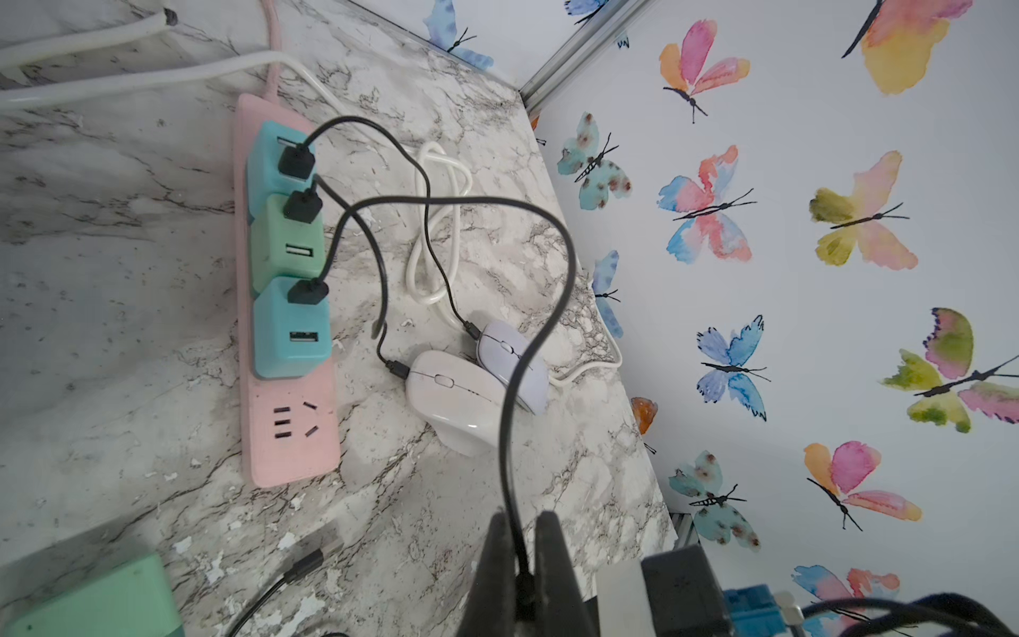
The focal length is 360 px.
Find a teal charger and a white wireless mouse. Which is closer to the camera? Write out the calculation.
Teal charger: at (292, 335), depth ~ 17.4 cm
White wireless mouse: at (454, 394), depth ~ 29.0 cm
Compare the depths: 17.4 < 29.0
Closer to the camera: teal charger
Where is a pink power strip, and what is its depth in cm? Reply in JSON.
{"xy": [288, 407], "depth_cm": 19.9}
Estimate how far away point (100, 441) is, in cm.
16.4
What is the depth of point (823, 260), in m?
0.452
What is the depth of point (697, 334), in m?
0.556
